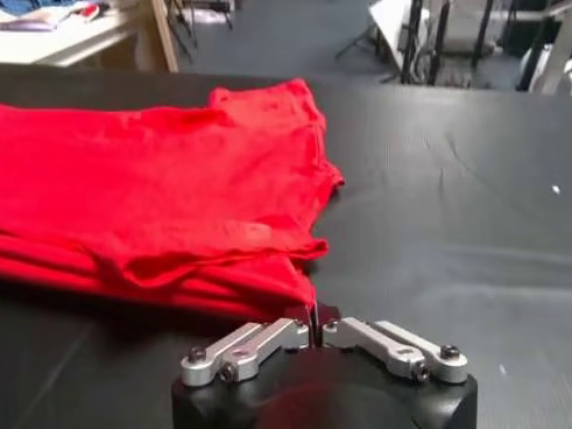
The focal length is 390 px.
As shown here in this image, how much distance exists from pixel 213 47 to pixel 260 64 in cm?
73.7

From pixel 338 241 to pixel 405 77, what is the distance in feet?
6.891

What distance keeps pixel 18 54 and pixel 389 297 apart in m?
0.914

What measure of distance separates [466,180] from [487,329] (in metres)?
0.177

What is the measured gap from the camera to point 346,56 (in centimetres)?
324.5

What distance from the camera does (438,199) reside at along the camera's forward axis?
0.355 metres

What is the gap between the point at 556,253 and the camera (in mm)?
296

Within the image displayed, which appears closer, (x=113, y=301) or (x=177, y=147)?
(x=113, y=301)

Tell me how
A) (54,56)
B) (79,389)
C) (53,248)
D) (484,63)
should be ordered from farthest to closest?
(484,63), (54,56), (53,248), (79,389)

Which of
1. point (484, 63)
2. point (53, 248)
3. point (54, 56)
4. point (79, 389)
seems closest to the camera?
point (79, 389)

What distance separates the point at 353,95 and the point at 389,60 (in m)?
2.883

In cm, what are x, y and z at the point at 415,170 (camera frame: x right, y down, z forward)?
(13.4, -4.5, 39.4)

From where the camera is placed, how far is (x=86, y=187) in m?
0.354

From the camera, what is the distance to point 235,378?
0.148 m

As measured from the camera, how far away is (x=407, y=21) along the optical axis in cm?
292.8

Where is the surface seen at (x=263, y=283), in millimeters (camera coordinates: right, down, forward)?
(-14, 44, 244)

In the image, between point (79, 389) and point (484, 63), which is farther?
point (484, 63)

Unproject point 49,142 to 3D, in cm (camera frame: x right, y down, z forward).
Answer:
(-26.0, -7.8, 42.3)

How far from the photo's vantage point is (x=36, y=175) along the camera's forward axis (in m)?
0.372

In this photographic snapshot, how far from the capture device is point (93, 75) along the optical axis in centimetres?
65.1

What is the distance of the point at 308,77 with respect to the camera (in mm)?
2910

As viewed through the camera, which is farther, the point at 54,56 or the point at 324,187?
the point at 54,56

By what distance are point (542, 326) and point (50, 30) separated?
1.112 metres
